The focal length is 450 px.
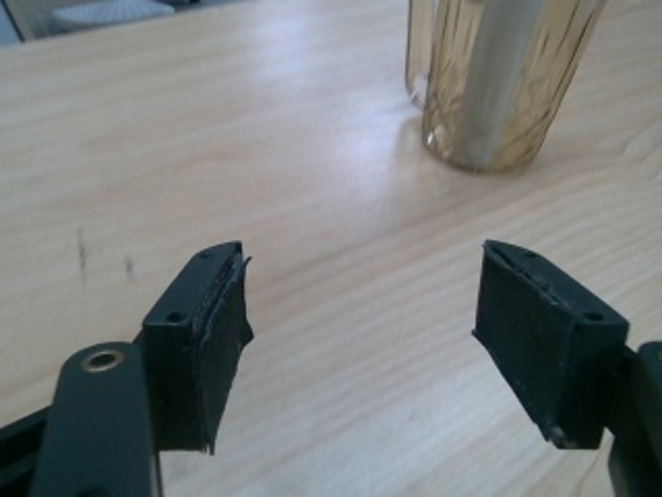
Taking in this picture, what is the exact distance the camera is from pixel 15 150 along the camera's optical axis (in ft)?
0.906

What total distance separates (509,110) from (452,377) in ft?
0.470

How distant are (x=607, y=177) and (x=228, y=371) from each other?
0.854 feet

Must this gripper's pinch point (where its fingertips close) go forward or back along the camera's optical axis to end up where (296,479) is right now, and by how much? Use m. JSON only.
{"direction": "forward", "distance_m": 0.040}

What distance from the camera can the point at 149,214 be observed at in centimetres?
23.8

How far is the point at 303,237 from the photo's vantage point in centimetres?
22.9

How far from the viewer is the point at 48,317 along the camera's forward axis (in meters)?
0.194

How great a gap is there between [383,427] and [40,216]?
8.17 inches

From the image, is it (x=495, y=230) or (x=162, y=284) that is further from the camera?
(x=495, y=230)

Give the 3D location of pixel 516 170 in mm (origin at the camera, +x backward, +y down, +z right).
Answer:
(-267, -46, 109)

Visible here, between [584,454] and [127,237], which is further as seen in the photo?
[127,237]

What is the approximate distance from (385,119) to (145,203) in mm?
163

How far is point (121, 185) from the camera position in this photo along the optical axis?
0.254 metres

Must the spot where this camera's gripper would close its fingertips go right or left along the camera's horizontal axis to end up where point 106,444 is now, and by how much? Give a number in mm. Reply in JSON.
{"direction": "left", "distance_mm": 32}

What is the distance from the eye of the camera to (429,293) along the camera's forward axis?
0.679 feet

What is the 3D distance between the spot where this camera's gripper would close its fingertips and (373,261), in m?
0.106

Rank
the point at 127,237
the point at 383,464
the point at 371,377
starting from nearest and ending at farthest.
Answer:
the point at 383,464
the point at 371,377
the point at 127,237

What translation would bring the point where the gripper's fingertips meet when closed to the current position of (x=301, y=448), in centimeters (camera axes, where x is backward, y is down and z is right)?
(-4.7, 6.4, -1.7)

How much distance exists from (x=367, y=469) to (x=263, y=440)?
0.038 m

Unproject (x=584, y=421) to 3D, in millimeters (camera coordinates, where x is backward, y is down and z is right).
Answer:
(-75, 28, 42)

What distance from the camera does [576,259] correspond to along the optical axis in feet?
0.726

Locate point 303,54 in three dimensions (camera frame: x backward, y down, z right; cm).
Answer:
(-36.5, -15.8, -2.3)

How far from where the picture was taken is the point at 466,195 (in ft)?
0.826

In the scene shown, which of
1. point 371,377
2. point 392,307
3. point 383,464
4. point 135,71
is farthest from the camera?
point 135,71

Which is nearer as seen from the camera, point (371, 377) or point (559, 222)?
point (371, 377)

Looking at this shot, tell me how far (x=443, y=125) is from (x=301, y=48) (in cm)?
17.4

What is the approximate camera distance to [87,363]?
0.214 ft
